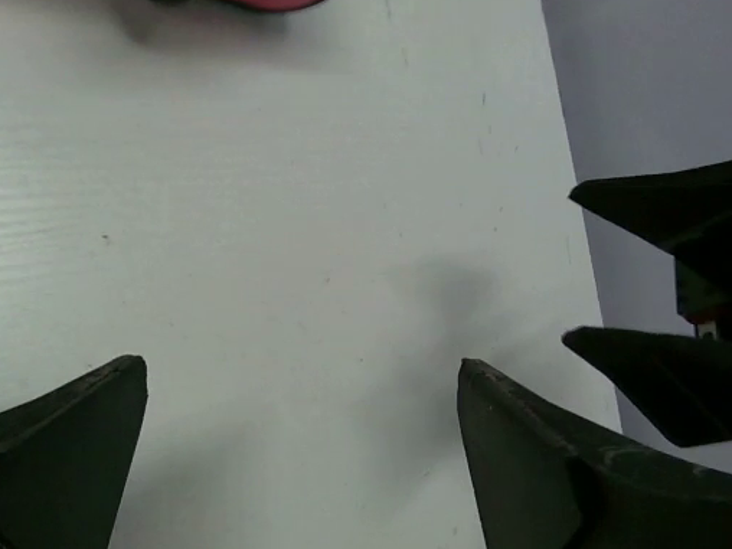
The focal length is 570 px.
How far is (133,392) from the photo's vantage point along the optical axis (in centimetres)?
13.4

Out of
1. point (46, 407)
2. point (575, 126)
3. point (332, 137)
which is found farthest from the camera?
point (575, 126)

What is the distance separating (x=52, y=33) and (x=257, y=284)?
0.465 feet

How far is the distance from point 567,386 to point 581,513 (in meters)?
0.495

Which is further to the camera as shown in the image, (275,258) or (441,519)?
(441,519)

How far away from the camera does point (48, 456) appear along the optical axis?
91 millimetres

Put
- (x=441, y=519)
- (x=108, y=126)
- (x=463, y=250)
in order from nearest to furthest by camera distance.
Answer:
(x=108, y=126)
(x=441, y=519)
(x=463, y=250)

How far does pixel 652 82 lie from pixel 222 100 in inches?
19.44

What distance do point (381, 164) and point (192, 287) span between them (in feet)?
0.550

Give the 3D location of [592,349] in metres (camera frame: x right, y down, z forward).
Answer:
(0.099, 0.033, 0.255)

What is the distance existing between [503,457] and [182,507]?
0.597ft

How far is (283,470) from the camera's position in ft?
0.932

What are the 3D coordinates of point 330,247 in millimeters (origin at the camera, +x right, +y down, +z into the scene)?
(-21, -16, 332)

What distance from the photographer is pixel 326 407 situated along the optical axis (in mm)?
313

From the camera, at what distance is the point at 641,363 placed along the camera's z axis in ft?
0.825

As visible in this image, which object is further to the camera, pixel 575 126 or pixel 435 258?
pixel 575 126

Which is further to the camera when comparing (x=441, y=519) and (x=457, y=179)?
(x=457, y=179)

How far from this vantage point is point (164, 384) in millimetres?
243

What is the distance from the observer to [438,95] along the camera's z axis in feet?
1.446

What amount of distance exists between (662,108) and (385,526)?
1.665 ft

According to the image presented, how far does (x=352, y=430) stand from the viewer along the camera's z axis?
0.325 metres

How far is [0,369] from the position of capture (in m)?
0.195

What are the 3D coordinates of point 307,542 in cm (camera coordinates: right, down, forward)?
(-3.1, 14.2, 29.0)
